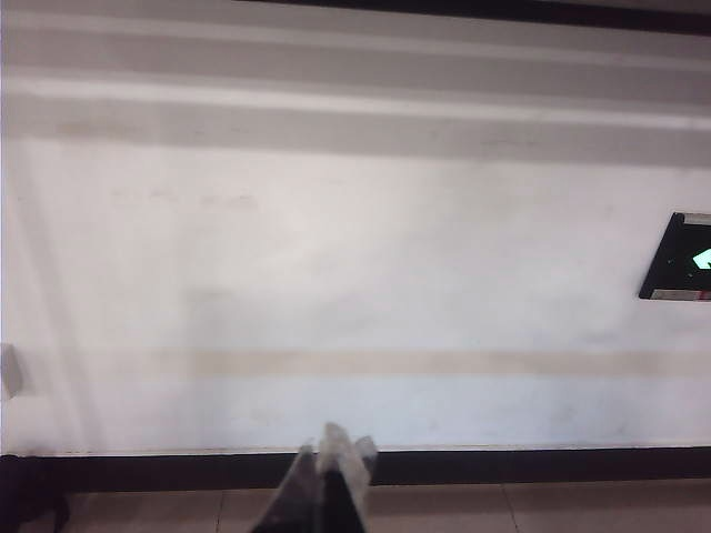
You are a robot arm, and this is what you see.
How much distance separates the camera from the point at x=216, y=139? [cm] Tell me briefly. Seen from the camera, the point at x=216, y=139 lies at a depth of 56.7 cm.
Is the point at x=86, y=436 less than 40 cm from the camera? no
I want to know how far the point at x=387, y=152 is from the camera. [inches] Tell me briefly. The distance between the lens and the point at x=387, y=152 is 23.6 in.
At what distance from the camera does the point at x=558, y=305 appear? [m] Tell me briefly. Measured from the camera, the point at x=558, y=305 is 0.752 m away.
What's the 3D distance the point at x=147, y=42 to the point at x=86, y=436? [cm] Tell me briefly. The estimated distance from the point at x=86, y=436 to the point at x=147, y=42 is 58.3 cm.
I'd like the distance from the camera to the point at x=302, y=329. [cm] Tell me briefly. The point at x=302, y=329 has a depth from the camera of 71.1 cm.
